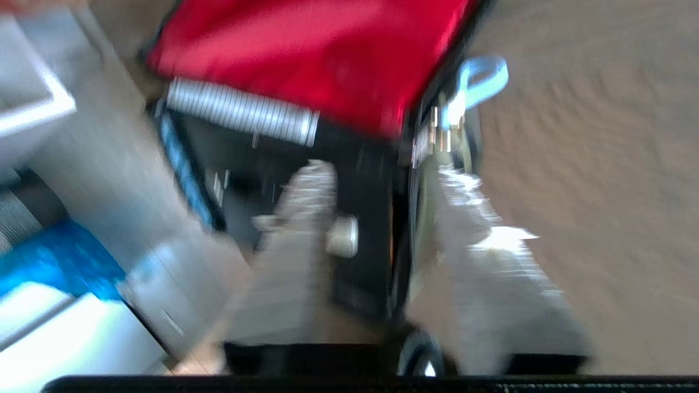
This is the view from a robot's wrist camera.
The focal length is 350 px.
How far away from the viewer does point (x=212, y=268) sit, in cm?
Approx. 94.5cm.
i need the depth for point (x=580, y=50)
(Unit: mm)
Approx. 264mm.
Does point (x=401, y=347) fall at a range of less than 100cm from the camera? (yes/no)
Yes.
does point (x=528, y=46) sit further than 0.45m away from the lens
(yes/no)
No.
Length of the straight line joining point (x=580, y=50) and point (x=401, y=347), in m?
Approx. 0.436m.
